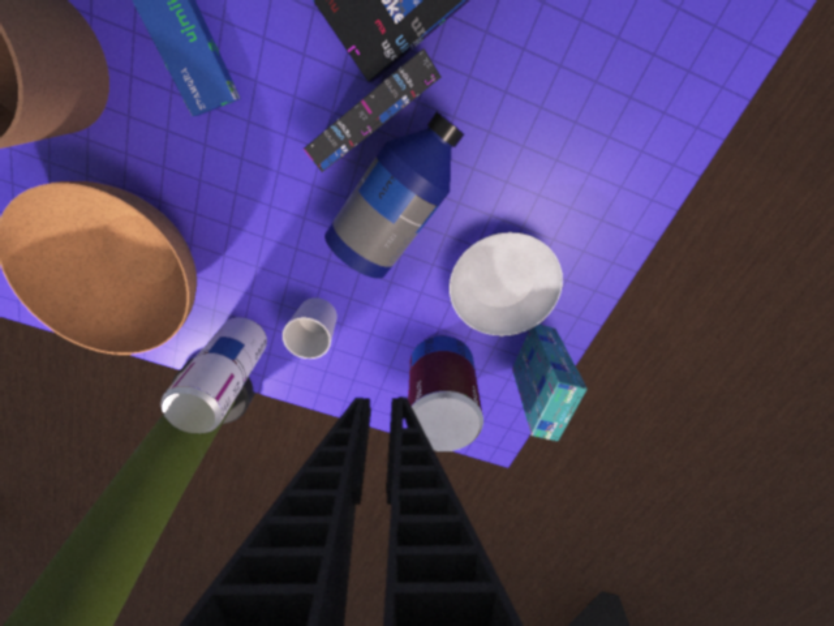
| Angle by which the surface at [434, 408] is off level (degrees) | 0 deg |
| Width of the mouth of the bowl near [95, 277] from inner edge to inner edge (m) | 0.162m |
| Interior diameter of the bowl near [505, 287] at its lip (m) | 0.110m |
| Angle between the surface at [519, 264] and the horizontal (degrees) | 0 deg |
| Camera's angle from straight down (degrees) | 28 deg |
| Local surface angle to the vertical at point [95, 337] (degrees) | 10 deg |
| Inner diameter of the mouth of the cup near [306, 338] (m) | 0.045m |
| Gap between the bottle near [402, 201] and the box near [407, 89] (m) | 0.013m |
